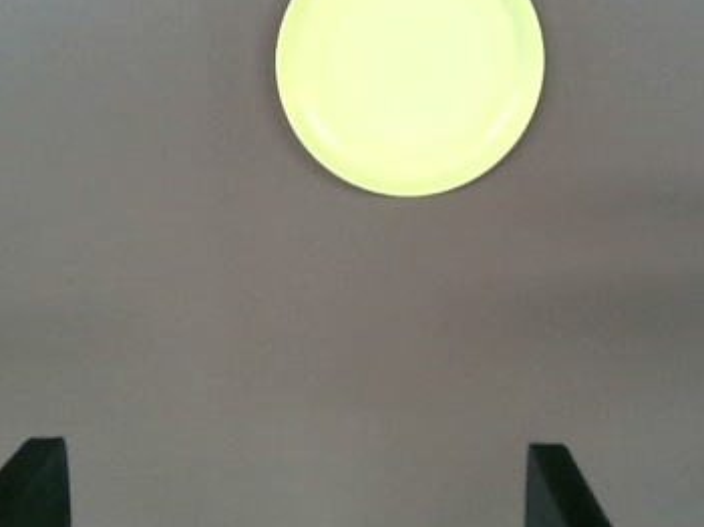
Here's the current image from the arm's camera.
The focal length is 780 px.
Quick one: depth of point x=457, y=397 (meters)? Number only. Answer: 0.61
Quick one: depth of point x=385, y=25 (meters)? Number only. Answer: 0.52
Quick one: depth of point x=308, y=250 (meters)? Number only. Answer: 0.58
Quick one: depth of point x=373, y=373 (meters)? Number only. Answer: 0.61
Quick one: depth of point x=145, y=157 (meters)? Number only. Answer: 0.56
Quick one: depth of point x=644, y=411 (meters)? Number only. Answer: 0.62
